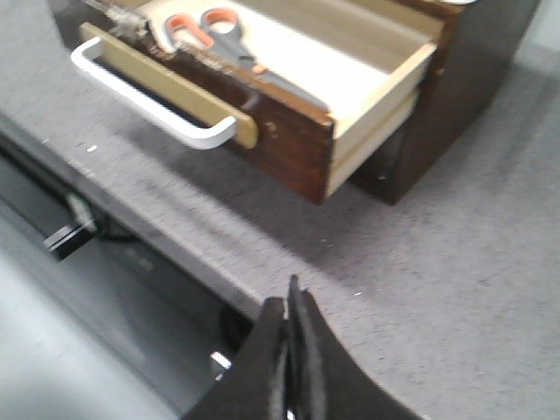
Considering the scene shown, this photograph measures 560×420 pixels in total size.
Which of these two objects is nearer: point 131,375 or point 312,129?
point 312,129

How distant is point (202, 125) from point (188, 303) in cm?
29.4

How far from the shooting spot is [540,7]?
70.4 centimetres

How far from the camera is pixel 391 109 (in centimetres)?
35.5

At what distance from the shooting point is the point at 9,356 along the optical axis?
3.951 feet

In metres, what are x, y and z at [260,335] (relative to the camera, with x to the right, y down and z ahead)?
(-0.004, 0.025, 0.092)

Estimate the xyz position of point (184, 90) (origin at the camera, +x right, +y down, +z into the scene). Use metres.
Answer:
(-0.074, -0.092, 0.361)

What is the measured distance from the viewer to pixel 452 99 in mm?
438

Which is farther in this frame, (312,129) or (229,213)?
(229,213)

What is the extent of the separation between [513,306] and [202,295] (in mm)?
319

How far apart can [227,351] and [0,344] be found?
2.982 ft

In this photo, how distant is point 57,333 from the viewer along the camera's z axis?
1250mm

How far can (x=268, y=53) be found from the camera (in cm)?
44.9

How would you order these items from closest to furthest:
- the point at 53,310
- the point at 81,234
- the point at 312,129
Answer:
the point at 312,129, the point at 81,234, the point at 53,310

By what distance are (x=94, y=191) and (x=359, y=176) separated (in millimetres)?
290

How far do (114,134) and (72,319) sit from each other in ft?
2.881

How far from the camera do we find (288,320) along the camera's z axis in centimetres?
10.0

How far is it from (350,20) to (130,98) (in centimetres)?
22.1

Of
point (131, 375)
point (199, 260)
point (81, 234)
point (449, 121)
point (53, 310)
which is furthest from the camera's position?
point (53, 310)

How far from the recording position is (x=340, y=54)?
445mm

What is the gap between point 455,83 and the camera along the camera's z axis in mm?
415

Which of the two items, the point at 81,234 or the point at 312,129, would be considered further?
the point at 81,234

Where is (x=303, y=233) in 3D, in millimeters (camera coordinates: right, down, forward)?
(23, 23, 460)
